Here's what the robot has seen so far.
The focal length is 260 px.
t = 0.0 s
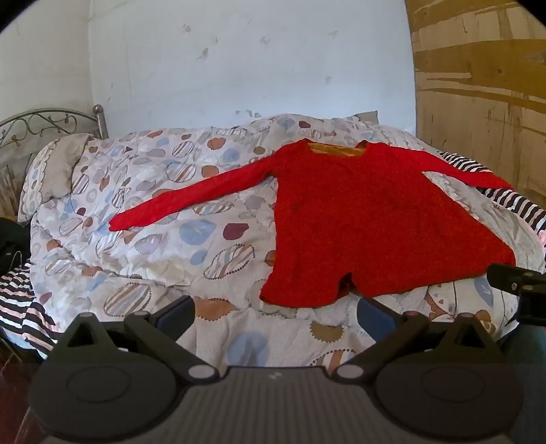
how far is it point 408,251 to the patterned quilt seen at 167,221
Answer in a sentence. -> The estimated distance from the patterned quilt seen at 167,221 to point 408,251 is 16.8 inches.
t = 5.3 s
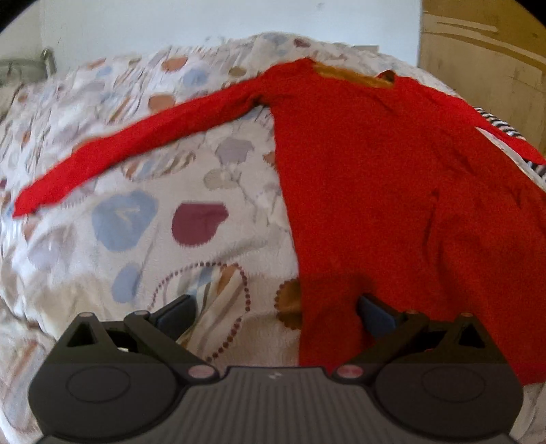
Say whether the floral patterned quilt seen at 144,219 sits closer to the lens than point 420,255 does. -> no
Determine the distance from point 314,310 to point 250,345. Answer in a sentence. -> Point 314,310 and point 250,345 are 1.6 inches apart.
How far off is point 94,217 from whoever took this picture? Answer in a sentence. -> As far as I can tell, point 94,217 is 7.5 inches from the camera.
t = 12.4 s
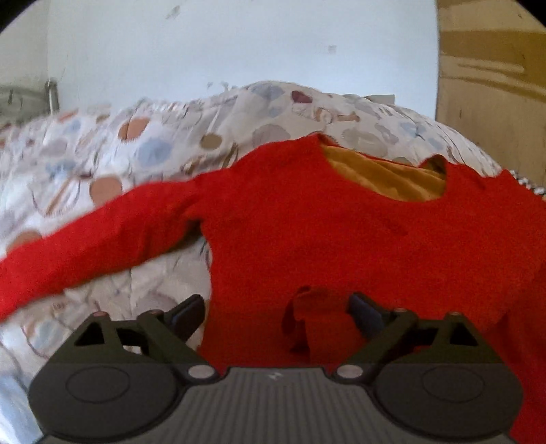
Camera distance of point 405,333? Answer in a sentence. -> From where the picture was taken, point 405,333 is about 3.0 inches away.
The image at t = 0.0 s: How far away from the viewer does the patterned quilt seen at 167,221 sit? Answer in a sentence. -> The distance from the camera to the patterned quilt seen at 167,221 is 18.4 inches.
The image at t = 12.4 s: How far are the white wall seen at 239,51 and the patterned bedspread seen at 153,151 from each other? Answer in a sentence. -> The distance from the white wall seen at 239,51 to the patterned bedspread seen at 153,151 is 39.6 inches.
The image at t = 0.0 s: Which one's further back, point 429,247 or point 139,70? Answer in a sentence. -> In terms of distance to the camera, between point 429,247 and point 139,70 the larger belongs to point 139,70.
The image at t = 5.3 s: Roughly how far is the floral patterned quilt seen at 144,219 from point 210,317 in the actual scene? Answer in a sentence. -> The real-world distance between the floral patterned quilt seen at 144,219 and point 210,317 is approximately 4.3 inches.
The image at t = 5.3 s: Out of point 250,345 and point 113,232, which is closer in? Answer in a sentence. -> Of point 250,345 and point 113,232, the lower depth value goes to point 250,345.
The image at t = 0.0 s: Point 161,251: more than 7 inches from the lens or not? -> yes
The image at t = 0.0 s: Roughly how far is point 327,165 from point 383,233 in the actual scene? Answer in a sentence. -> Taking depth into account, point 327,165 and point 383,233 are 11.6 inches apart.
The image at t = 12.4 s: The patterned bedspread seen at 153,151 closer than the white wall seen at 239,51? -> yes
